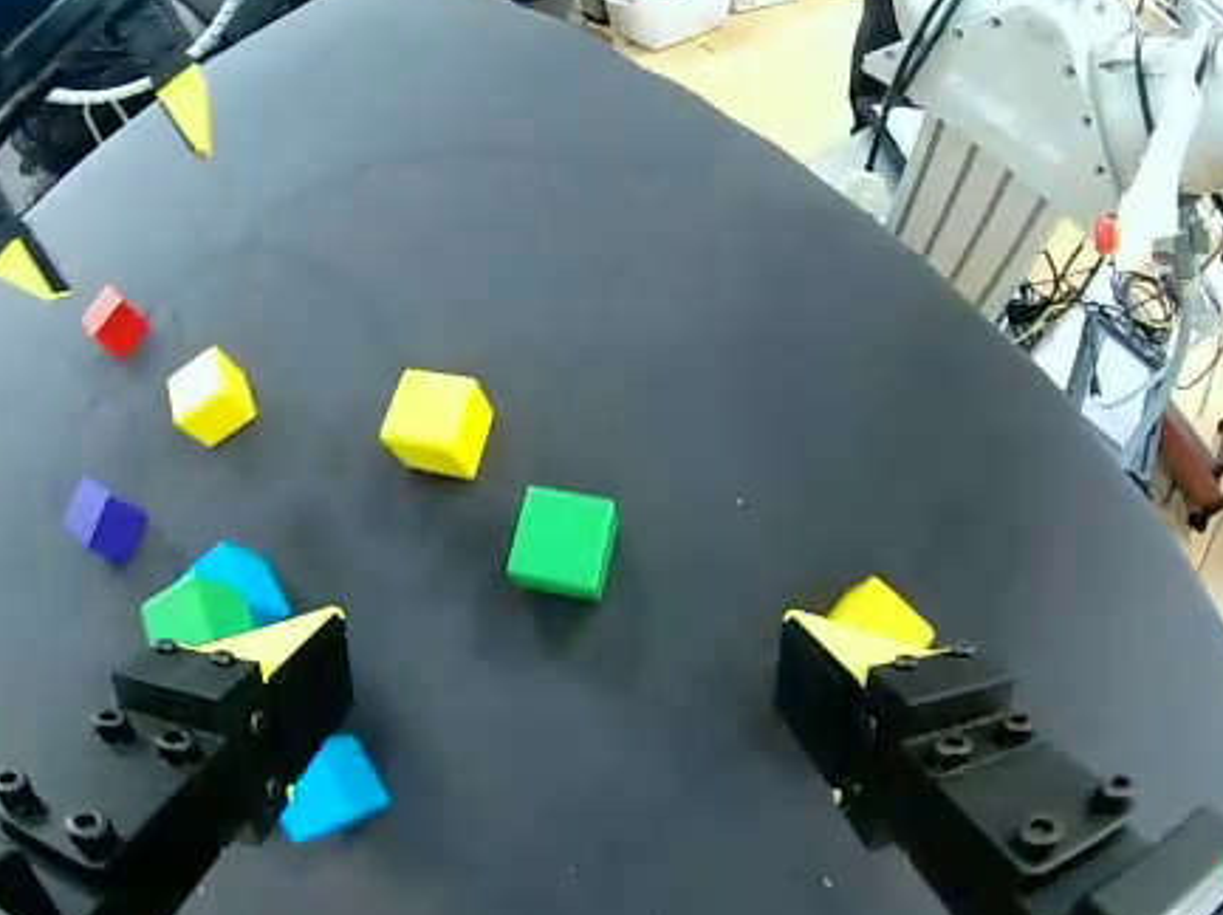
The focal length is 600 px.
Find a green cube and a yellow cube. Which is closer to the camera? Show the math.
Green cube: at (563, 546), depth ≈ 18.9 cm
Yellow cube: at (210, 391), depth ≈ 23.9 cm
Compare the depths: 18.9 < 23.9
Answer: green cube
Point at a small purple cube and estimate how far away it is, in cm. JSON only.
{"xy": [97, 518], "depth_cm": 21.8}
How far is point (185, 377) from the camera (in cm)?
24.6
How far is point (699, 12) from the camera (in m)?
1.551
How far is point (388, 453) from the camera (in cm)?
24.6
